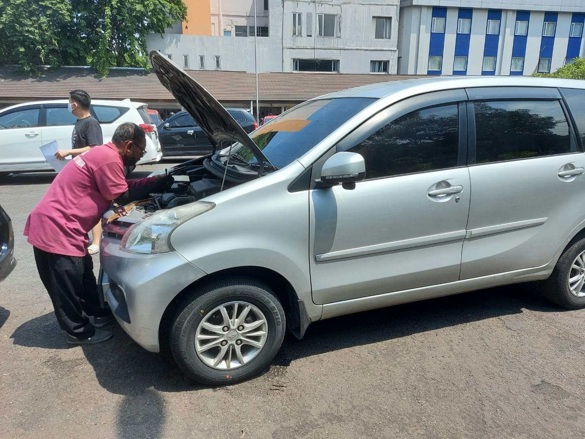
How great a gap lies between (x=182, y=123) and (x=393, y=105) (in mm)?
11838

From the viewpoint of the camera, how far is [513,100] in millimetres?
3234

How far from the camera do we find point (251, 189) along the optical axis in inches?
101

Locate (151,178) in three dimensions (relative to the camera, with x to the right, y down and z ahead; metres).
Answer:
(-1.20, -0.34, 3.59)

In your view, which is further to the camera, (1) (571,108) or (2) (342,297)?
(1) (571,108)

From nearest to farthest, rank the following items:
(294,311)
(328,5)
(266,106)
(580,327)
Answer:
(294,311), (580,327), (266,106), (328,5)

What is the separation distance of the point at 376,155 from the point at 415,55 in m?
37.7

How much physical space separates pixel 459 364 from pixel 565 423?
67cm

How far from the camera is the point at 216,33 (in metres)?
37.6

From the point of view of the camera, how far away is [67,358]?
299 cm

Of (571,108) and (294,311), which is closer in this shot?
(294,311)

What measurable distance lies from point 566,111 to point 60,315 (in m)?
4.16

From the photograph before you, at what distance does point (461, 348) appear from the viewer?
10.2 feet

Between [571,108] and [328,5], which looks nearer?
[571,108]

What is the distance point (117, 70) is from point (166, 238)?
88.4ft

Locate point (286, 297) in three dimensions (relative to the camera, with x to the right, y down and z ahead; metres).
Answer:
(-0.04, 0.53, 2.87)

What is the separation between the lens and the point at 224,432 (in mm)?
2309

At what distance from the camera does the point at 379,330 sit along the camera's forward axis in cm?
337

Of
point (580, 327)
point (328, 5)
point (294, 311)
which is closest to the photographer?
point (294, 311)

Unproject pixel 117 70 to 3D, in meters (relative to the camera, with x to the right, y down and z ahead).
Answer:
(-10.64, -9.02, 25.73)

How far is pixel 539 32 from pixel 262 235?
45237 millimetres

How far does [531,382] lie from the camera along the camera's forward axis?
2723 millimetres

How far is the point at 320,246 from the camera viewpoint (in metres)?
2.68
